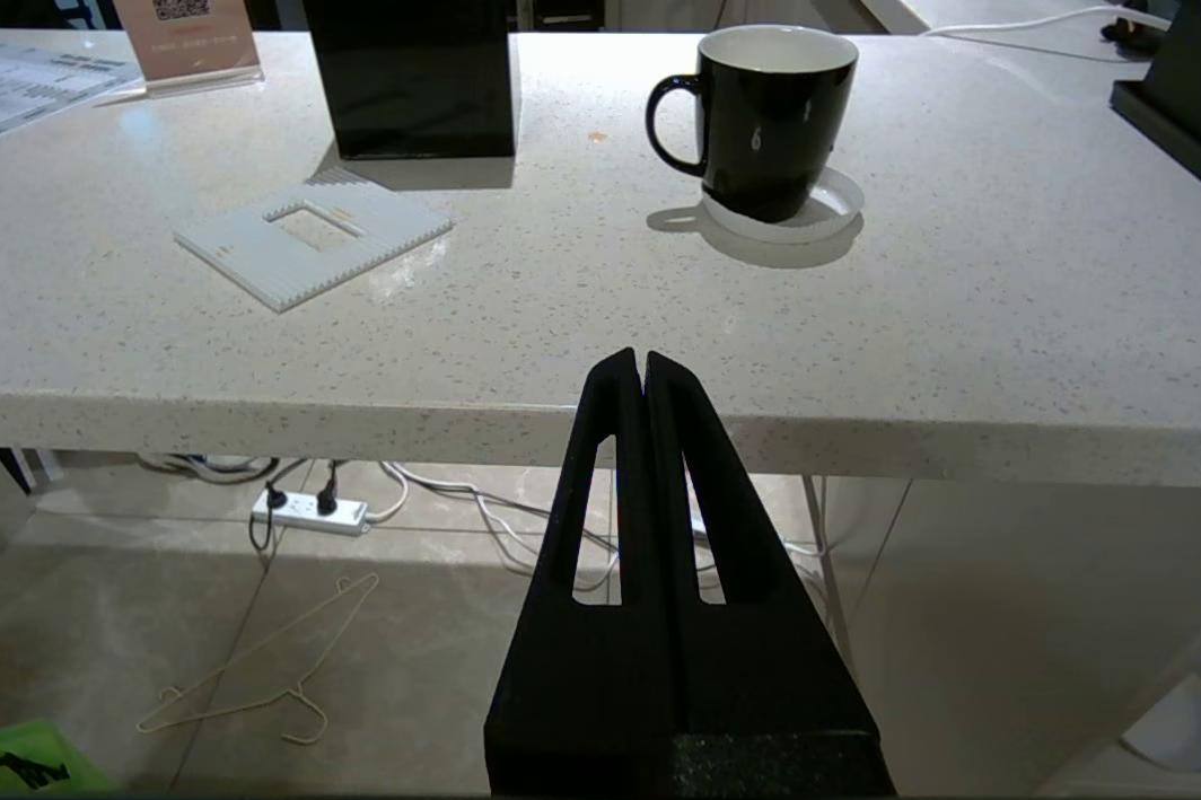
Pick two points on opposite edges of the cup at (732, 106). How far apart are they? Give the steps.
Physical size ~ 11.1 cm
Edges: (660, 82), (834, 140)
Size in the image = sqrt((834 - 660)**2 + (140 - 82)**2) = 183 px
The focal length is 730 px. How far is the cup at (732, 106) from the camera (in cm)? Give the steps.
Depth = focal length * physical size / size in the image = 730 * 11.1 / 183 = 44.3 cm
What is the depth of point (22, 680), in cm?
119.2
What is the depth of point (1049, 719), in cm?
59.7
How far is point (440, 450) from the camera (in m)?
0.365
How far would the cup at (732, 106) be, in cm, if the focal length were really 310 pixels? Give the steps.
Depth = focal length * physical size / size in the image = 310 * 11.1 / 183 = 18.8 cm
